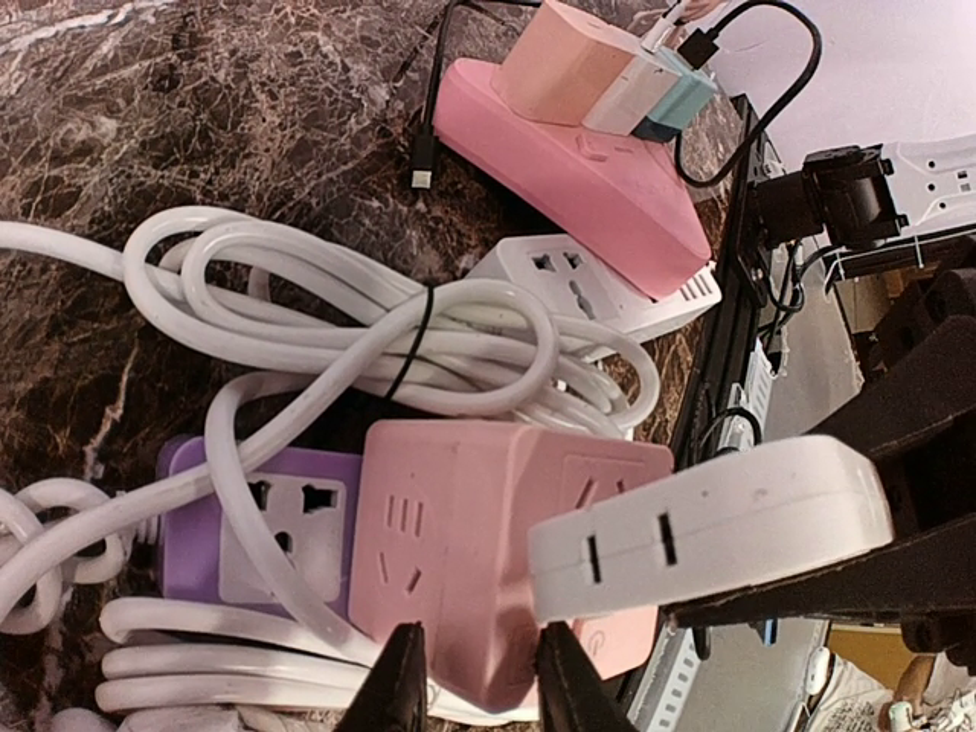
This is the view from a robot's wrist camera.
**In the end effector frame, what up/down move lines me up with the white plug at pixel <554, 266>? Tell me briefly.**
1.7 inches up relative to the gripper axis.

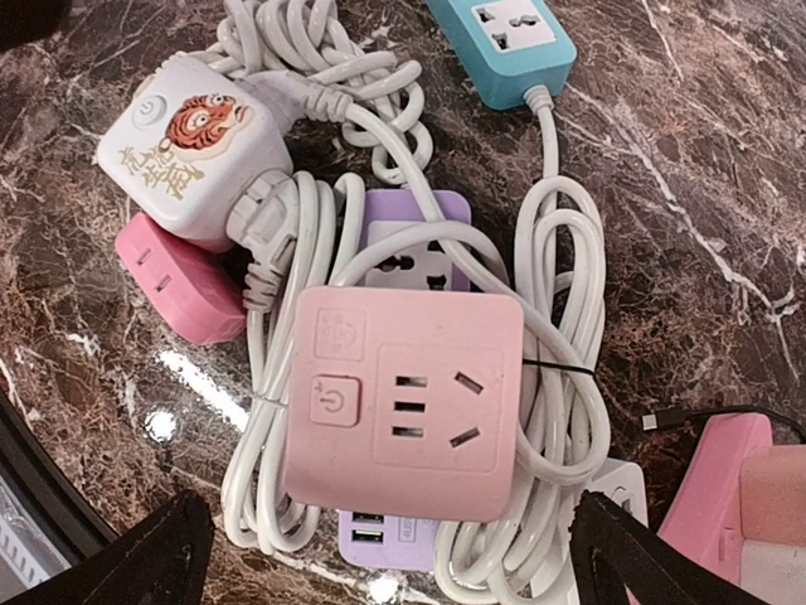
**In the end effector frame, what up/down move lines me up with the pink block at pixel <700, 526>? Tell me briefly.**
2.2 inches down relative to the gripper axis.

